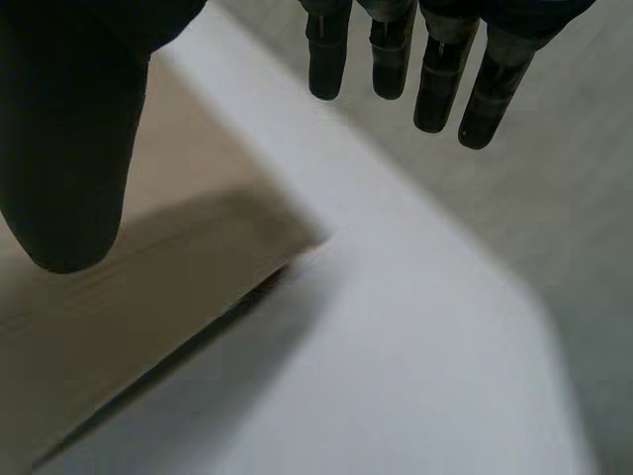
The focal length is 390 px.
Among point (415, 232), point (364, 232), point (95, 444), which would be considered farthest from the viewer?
point (415, 232)

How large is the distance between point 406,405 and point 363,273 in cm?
12.9

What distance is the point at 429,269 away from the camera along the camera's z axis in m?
0.507

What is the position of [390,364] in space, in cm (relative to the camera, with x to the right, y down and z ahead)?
(6.1, 10.4, 31.0)

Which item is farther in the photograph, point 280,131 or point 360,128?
point 360,128

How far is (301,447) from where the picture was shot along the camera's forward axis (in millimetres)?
208

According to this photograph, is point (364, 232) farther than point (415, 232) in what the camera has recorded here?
No

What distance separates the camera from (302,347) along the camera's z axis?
25.8 centimetres

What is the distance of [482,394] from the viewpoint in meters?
0.377

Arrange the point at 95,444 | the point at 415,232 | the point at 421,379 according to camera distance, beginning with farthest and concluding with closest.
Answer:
the point at 415,232 → the point at 421,379 → the point at 95,444

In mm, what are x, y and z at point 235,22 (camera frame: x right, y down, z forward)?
(-130, -358, 654)

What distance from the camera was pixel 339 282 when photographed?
1.124ft

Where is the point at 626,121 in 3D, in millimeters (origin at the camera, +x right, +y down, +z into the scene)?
(421, -152, 519)

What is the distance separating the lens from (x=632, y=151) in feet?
1.732

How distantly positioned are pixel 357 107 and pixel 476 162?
20.6 centimetres

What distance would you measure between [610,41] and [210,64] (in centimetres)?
52.4

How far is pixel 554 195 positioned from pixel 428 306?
310 millimetres

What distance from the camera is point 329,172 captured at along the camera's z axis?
0.517m

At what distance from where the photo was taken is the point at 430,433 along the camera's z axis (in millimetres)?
286

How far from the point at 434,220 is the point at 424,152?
0.113 m

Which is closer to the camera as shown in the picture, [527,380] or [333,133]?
[527,380]

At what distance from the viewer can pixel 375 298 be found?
0.363 metres

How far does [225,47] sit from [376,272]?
0.446m
